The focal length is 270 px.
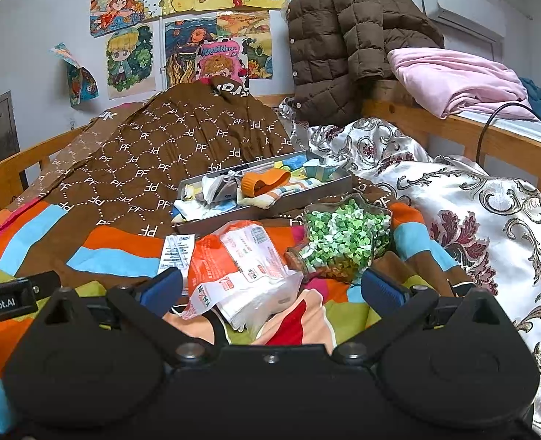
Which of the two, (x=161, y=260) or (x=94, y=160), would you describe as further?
(x=94, y=160)

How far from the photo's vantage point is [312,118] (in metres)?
1.01

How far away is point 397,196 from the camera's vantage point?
48.5cm

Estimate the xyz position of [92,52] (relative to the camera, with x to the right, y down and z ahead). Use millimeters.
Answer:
(-943, -863, 998)

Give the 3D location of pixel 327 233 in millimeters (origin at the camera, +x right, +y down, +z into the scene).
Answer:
(88, 21, 419)

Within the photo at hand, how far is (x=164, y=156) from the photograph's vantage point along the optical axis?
738 millimetres

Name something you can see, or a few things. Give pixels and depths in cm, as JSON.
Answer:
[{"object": "silvery floral quilt", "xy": [477, 211], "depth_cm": 34.0}, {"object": "wooden bed rail", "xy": [459, 125], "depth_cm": 46.9}, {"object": "brown padded jacket", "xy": [341, 35], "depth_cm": 81.6}, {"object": "orange-and-white tissue pack", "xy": [246, 274], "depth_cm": 33.6}, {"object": "small white carton", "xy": [178, 250], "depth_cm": 40.0}]

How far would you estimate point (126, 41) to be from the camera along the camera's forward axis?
1.02m

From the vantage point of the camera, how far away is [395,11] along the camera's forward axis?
2.421 ft

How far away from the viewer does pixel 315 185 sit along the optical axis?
1.857 ft

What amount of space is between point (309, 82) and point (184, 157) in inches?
23.21

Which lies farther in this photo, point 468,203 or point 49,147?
point 49,147

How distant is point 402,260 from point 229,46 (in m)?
1.28

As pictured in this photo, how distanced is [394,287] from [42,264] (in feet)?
1.52

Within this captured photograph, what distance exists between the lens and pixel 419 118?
601 millimetres

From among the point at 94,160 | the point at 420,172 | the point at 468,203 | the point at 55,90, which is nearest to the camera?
the point at 468,203

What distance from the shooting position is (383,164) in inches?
22.70

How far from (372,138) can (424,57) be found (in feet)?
0.97
